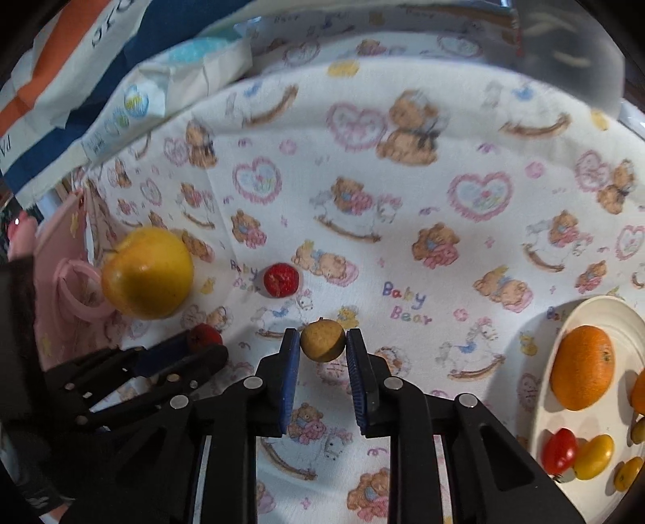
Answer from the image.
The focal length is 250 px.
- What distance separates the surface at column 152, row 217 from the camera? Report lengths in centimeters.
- around 21 cm
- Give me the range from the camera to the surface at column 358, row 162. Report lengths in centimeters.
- around 11 cm
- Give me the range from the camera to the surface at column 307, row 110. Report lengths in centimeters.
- around 10 cm
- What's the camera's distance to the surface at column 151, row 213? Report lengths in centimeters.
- around 21 cm
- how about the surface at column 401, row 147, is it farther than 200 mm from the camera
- no
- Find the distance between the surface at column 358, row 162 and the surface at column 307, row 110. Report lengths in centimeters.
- around 4 cm
